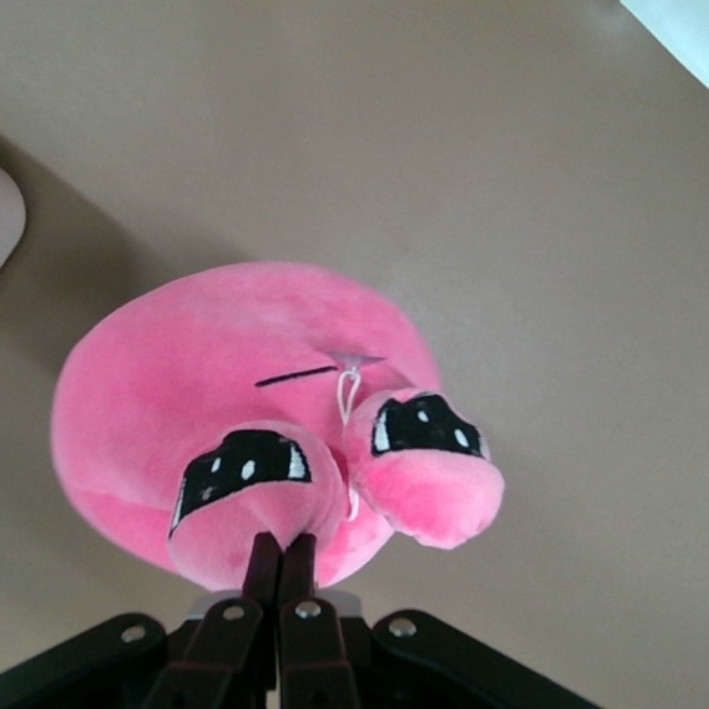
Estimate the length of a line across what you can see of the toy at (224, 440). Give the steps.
Real size: about 15.5 cm
Edges: (65, 489), (437, 375)
Size in pixels = sqrt((437 - 65)^2 + (489 - 375)^2) = 389 px
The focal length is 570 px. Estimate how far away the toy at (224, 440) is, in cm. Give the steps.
Distance = focal length * real size / size in pixels = 570 * 15.5 / 389 = 22.7 cm
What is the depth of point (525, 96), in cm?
50.5
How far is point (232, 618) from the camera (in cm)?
11.4
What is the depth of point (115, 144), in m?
0.499
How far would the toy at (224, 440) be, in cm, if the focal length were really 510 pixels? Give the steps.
Distance = focal length * real size / size in pixels = 510 * 15.5 / 389 = 20.3 cm
